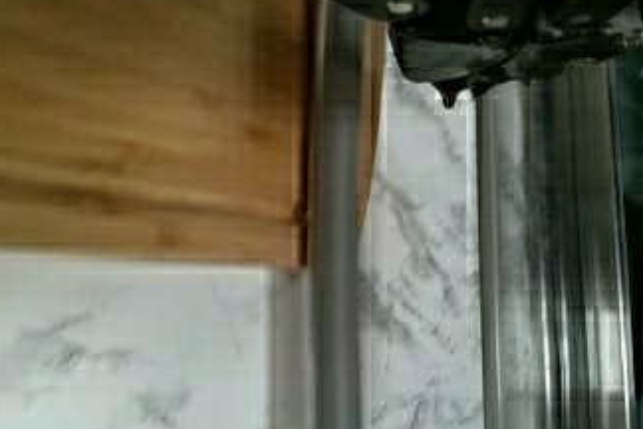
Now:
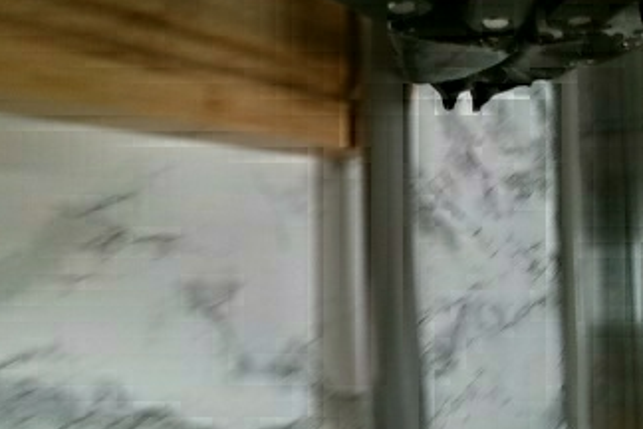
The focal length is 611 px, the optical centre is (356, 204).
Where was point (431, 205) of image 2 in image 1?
[387, 307]
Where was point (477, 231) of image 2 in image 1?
[435, 329]
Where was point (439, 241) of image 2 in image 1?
[395, 339]
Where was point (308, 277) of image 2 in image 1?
[259, 381]
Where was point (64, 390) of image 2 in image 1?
out of view
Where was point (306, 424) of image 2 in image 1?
out of view
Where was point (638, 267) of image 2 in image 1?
[597, 361]
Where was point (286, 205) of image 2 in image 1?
[240, 315]
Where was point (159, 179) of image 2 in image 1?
[118, 299]
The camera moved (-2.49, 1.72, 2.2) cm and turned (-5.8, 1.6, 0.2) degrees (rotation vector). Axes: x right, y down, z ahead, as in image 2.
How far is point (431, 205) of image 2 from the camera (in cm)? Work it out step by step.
Same point in image 1: (387, 307)
Lens distortion: small
With the camera's turn undone = (387, 307) rotated by (5.8, -1.6, -0.2) degrees = (370, 244)
Parallax in x = 370 − 431 = -61 px
Pixels from centre = 370 − 356 = 14 px
Depth = (focal length × move right − pixels from centre × move ahead) / parallax = (611 × (-2.49) − 14 × 2.2) / (-61) = (-1521.39 − 30.8) / (-61) = -1552.19 / (-61) = 25.4 cm
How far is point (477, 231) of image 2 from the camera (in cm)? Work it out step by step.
Same point in image 1: (435, 329)
Lens distortion: small
With the camera's turn undone = (435, 329) rotated by (5.8, -1.6, -0.2) degrees = (417, 265)
Parallax in x = 417 − 477 = -60 px
Pixels from centre = 417 − 356 = 61 px
Depth = (focal length × move right − pixels from centre × move ahead) / parallax = (611 × (-2.49) − 61 × 2.2) / (-60) = (-1521.39 − 134.2) / (-60) = -1655.59 / (-60) = 27.6 cm
